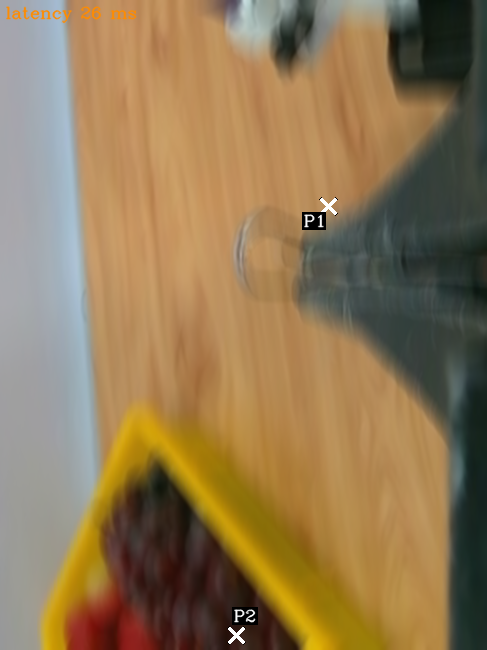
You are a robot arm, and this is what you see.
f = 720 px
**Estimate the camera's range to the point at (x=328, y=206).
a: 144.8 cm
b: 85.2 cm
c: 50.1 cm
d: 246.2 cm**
c

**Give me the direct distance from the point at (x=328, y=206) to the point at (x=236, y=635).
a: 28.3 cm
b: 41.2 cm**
a

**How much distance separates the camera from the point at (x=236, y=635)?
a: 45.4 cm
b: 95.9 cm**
a

